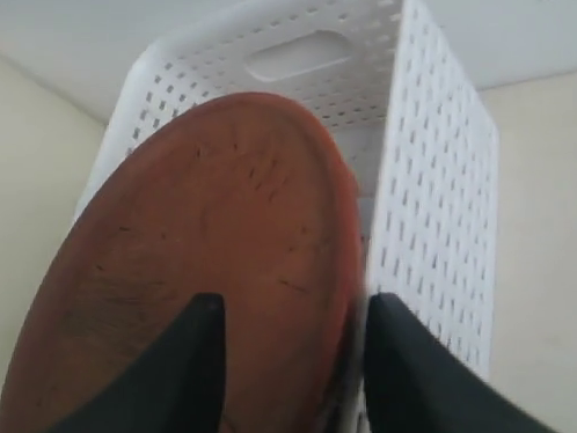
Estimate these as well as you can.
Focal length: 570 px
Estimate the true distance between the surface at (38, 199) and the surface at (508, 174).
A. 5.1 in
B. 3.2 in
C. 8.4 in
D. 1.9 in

C

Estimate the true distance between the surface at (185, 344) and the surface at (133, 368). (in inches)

0.4 in

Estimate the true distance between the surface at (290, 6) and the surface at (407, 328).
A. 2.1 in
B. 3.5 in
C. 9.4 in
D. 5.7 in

D

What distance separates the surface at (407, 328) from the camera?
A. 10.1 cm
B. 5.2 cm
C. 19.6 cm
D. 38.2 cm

A

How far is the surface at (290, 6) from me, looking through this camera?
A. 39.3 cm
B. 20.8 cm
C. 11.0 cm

B

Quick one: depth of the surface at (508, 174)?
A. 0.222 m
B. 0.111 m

A

